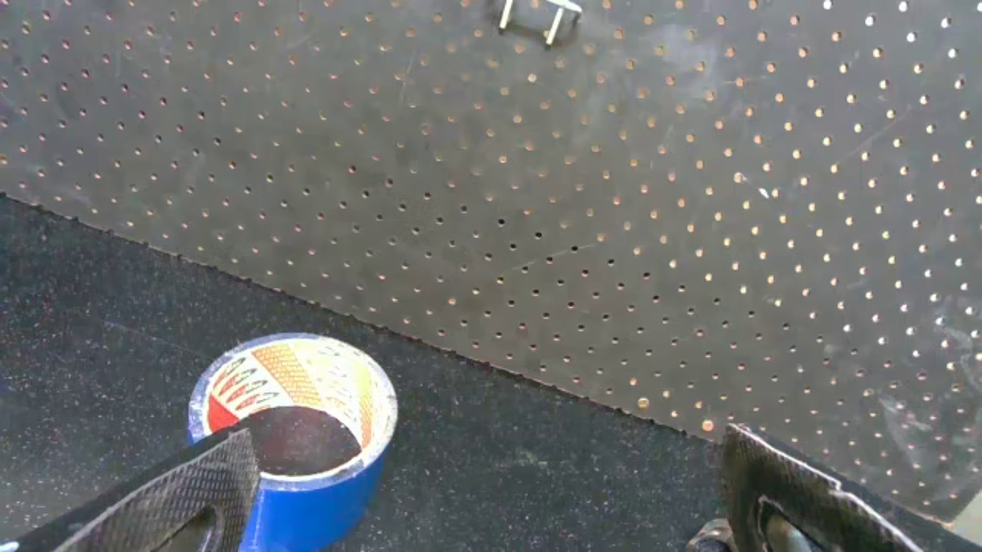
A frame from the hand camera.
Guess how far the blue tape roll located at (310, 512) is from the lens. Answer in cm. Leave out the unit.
20.0
